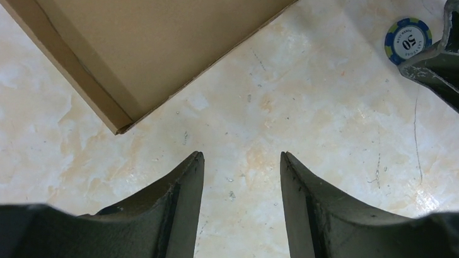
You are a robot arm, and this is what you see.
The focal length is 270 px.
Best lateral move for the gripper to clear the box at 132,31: right.
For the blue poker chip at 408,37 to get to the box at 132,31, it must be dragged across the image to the left.
